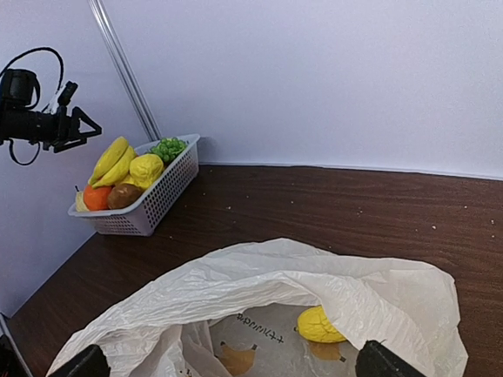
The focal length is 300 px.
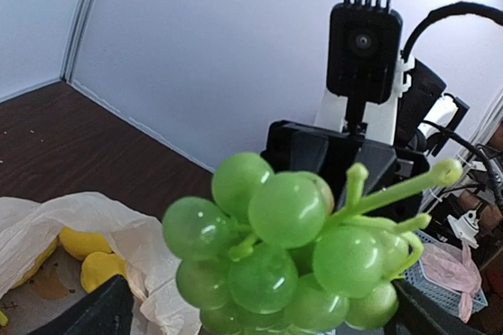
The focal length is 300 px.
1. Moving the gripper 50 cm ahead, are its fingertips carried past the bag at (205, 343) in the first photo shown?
Yes
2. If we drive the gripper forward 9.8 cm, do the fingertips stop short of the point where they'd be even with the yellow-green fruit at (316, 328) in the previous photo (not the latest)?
Yes
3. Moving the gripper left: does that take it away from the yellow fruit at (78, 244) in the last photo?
No
